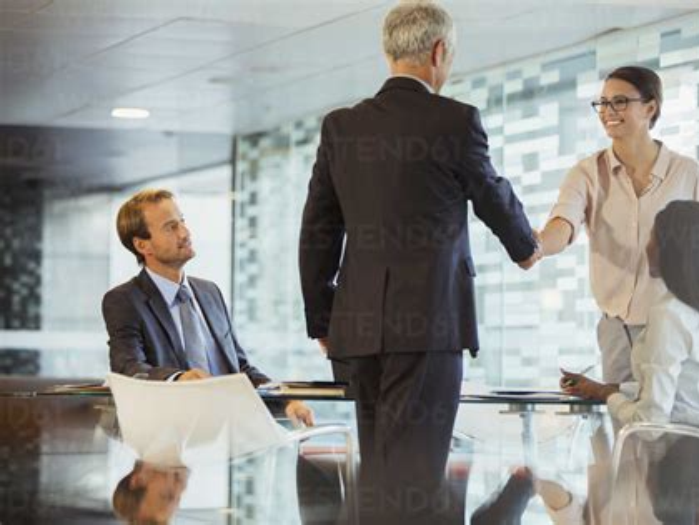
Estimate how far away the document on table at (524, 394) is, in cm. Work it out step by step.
Opposite edges: (461, 392), (575, 400)
Real size ~ 32.1 cm
Size in the image = sqrt((575 - 461)**2 + (400 - 392)**2) = 114 px
Focal length ~ 2030 px
Distance from the camera = focal length * real size / size in the image = 2030 * 32.1 / 114 = 571.6 cm
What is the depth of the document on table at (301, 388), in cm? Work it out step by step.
Opposite edges: (257, 388), (345, 388)
Real size ~ 25.3 cm
Size in the image = 345 - 257 = 88 px
Distance from the camera = focal length * real size / size in the image = 2030 * 25.3 / 88 = 583.6 cm
